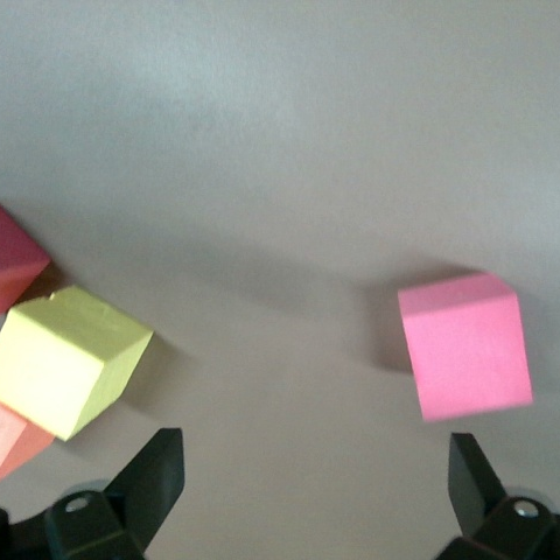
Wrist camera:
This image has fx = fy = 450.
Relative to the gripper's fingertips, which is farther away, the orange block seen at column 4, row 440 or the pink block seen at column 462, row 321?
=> orange block
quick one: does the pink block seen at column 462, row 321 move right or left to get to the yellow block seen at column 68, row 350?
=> left
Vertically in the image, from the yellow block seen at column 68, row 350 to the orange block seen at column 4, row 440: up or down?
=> down
